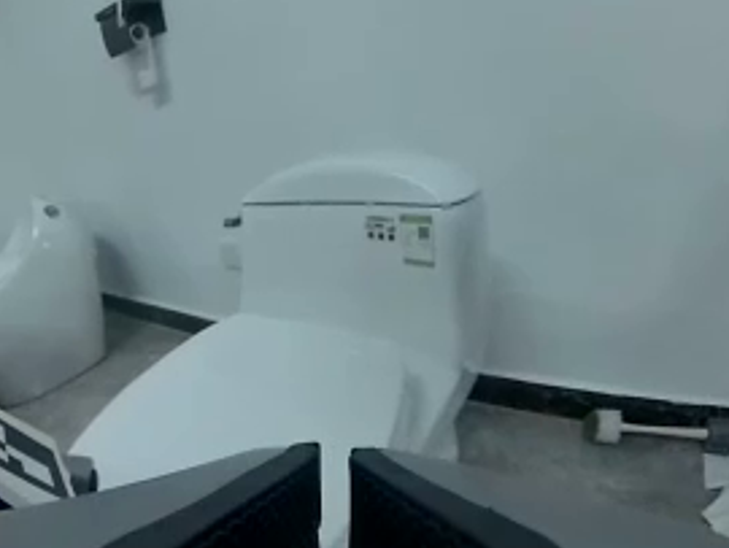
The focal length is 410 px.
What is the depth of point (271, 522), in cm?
8.3
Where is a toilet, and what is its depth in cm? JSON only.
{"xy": [352, 341], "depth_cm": 51.6}
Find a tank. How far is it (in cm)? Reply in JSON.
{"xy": [371, 244], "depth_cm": 58.2}
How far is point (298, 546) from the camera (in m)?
0.093
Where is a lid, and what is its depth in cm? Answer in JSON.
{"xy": [376, 179], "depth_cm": 55.4}
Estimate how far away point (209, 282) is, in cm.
127.1
